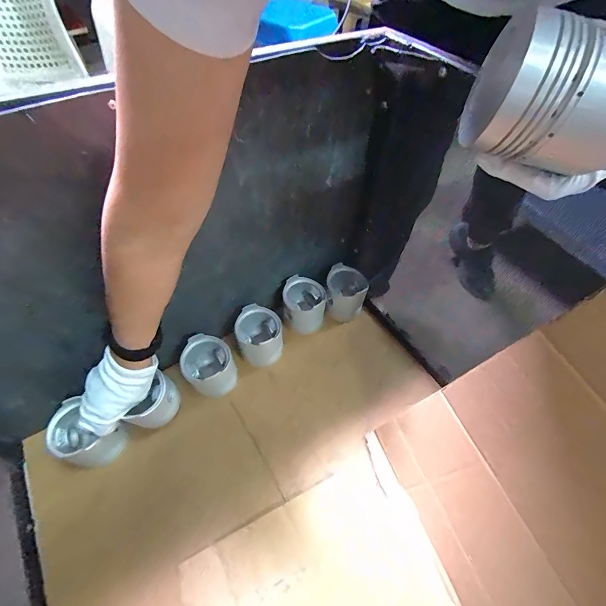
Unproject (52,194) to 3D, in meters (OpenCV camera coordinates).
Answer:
(-0.248, -0.107, 0.324)

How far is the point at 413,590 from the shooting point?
1.465 ft

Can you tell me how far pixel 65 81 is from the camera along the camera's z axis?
0.933 metres

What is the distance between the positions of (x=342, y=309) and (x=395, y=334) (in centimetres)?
12.5

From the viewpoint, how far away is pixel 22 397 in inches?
18.43

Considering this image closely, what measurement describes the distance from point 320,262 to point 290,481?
15.49 inches

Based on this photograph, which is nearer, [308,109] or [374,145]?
[308,109]

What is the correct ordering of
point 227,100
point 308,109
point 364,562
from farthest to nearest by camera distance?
1. point 364,562
2. point 308,109
3. point 227,100

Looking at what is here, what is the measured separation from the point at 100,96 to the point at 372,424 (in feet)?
1.878

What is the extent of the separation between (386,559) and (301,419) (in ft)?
0.756

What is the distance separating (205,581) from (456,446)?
1.280 feet

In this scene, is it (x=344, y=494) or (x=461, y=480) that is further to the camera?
(x=344, y=494)

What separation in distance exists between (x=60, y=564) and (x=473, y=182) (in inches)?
49.44

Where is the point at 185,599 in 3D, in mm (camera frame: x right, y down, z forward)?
(-157, 397, 439)

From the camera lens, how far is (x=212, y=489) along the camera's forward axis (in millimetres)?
506

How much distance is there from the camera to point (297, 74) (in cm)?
38.1

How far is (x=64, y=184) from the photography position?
0.325 metres

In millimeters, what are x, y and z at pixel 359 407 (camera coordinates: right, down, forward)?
(103, 191, 597)

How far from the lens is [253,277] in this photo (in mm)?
587

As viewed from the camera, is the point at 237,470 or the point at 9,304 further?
the point at 237,470

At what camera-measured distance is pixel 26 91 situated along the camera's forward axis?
2.956ft

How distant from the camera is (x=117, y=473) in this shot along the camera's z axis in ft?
1.745

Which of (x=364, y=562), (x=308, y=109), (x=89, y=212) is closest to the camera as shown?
(x=89, y=212)
